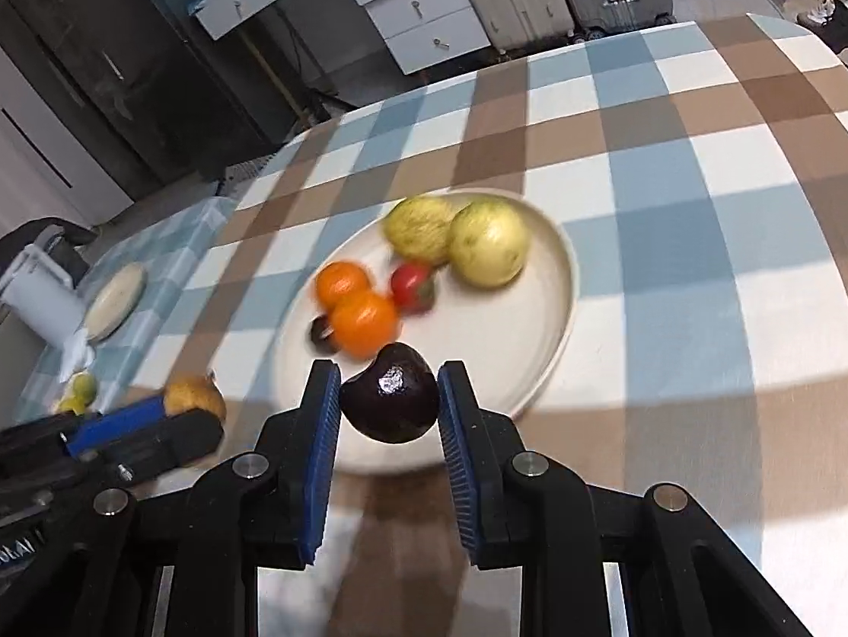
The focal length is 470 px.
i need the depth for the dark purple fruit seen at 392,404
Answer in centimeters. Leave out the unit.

12.0

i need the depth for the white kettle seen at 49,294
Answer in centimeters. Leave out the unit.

90.0

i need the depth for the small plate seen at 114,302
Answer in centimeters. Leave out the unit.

82.5

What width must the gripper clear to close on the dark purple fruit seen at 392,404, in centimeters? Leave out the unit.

2.6

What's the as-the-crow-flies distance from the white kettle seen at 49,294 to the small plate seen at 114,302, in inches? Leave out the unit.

10.4

